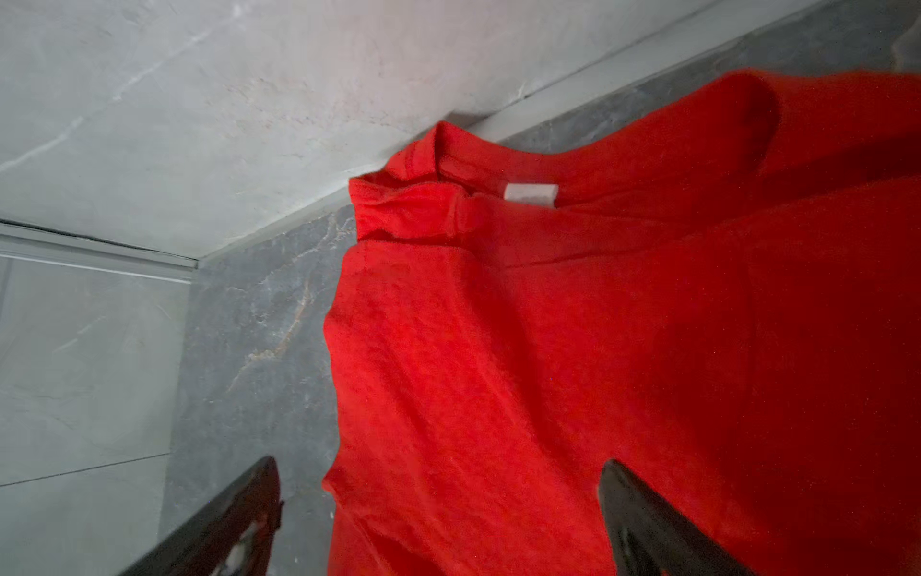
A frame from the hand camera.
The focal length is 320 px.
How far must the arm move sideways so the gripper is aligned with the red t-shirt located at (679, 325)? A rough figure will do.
To line the gripper up with the red t-shirt, it needs to move 86 millimetres to the right.
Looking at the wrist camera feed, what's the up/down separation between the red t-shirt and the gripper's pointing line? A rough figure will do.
In the eye-in-hand camera, the up/down gap between the gripper's aim and the red t-shirt is 25 millimetres up.
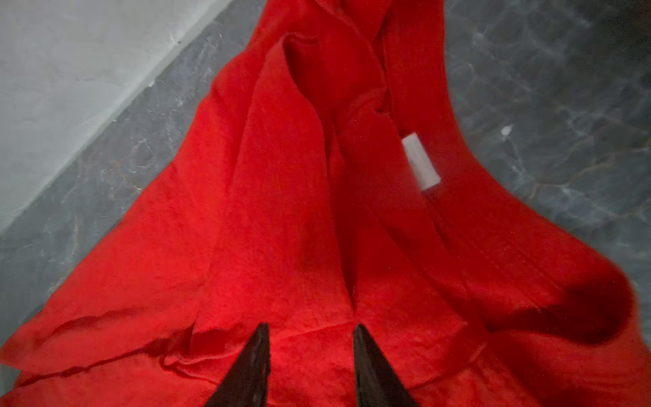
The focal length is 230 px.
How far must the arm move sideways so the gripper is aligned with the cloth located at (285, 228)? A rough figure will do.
To line the gripper up with the cloth, it needs to move 13 millimetres to the left.
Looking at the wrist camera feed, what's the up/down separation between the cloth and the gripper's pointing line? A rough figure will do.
In the eye-in-hand camera, the up/down gap between the gripper's aim and the cloth is 20 millimetres up.
